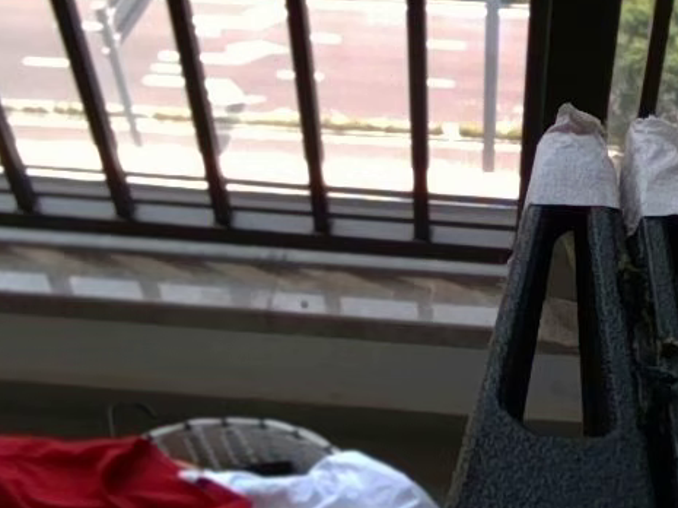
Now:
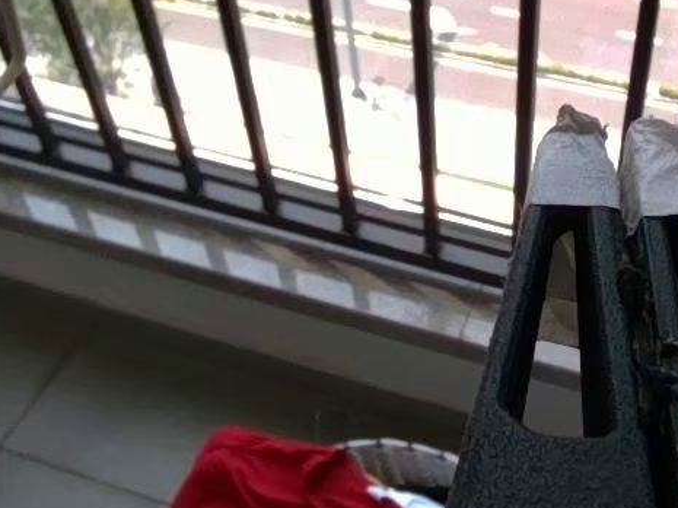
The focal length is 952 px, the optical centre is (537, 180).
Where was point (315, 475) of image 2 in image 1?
[113, 471]
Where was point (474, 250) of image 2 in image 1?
[270, 214]
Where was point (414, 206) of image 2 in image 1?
[196, 178]
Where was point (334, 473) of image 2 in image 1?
[137, 466]
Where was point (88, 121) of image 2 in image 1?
out of view
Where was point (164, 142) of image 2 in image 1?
out of view
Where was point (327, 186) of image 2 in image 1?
[91, 173]
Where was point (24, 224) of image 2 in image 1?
out of view
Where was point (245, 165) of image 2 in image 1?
out of view
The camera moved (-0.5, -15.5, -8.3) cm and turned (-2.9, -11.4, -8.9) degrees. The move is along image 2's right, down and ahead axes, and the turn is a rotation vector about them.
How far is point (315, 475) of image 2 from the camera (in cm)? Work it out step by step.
Match in image 1: (113, 471)
Lens distortion: small
Corrected for the turn = (113, 471) rotated by (2.9, 11.4, 8.9) degrees = (295, 352)
Shift in y = 352 - 475 = -123 px
Pixels from centre = 352 - 180 = 172 px
Depth = (focal length × move down - pixels from centre × move ahead) / shift = (952 × (-15.5) - 172 × (-8.3)) / (-123) = (-14756 - (-1427.6)) / (-123) = -13328.4 / (-123) = 108.4 cm
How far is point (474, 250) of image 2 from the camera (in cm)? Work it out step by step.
Match in image 1: (270, 214)
Lens distortion: small
Corrected for the turn = (270, 214) rotated by (2.9, 11.4, 8.9) degrees = (467, 140)
Shift in y = 140 - 250 = -110 px
Pixels from centre = 140 - 180 = -40 px
Depth = (focal length × move down - pixels from centre × move ahead) / shift = (952 × (-15.5) - (-40) × (-8.3)) / (-110) = (-14756 - 332) / (-110) = -15088 / (-110) = 137.2 cm
